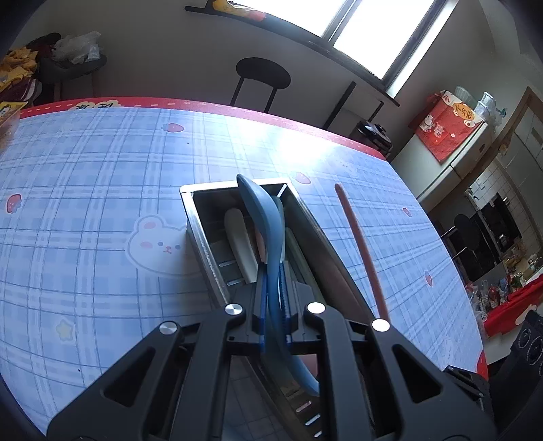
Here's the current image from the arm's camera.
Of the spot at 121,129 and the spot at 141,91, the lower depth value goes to the spot at 121,129.
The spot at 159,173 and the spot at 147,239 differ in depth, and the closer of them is the spot at 147,239.
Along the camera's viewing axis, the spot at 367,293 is 19.5 centimeters out.
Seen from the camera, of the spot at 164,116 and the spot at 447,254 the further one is the spot at 447,254.
